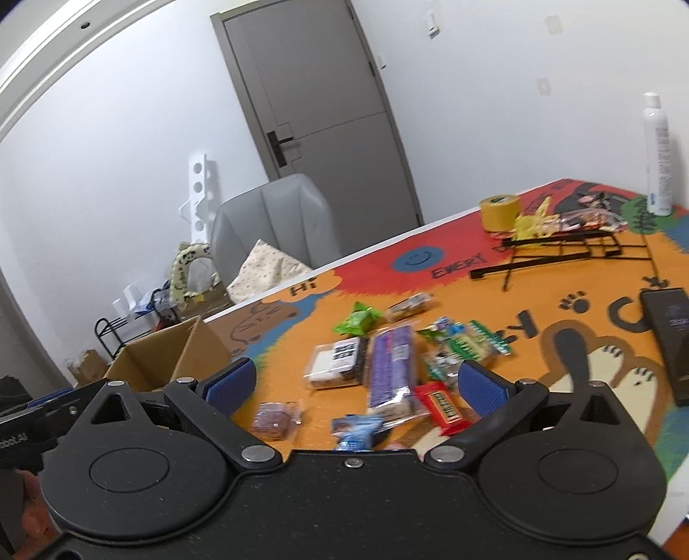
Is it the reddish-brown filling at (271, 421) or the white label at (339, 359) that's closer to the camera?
the reddish-brown filling

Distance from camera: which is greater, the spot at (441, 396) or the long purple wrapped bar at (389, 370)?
the long purple wrapped bar at (389, 370)

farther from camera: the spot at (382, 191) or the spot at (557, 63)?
the spot at (382, 191)

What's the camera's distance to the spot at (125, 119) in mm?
1477 mm

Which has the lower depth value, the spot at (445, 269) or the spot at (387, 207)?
the spot at (445, 269)

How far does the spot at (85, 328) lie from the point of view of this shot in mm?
1902 mm

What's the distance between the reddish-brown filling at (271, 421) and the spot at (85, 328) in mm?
2628 mm

